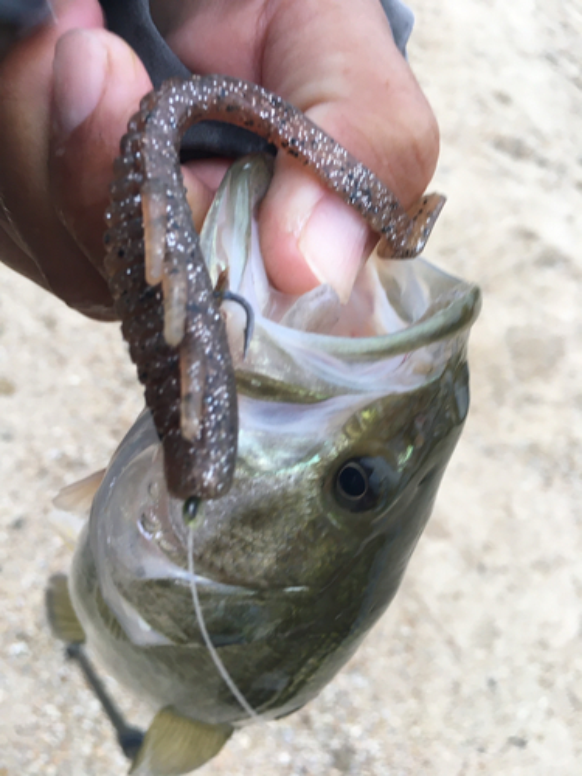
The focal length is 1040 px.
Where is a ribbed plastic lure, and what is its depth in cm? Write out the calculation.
Location: (180, 269)
Endpoints: (171, 492), (255, 86)
Apparent span = sqrt((255 - 171)^2 + (492 - 86)^2) = 415 px
True span ≈ 7.2 cm
Distance = focal length * true span / apparent span = 1040 * 7.2 / 415 = 18.0 cm
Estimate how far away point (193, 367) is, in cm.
17.5
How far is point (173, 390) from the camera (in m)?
0.177
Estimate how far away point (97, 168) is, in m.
0.237
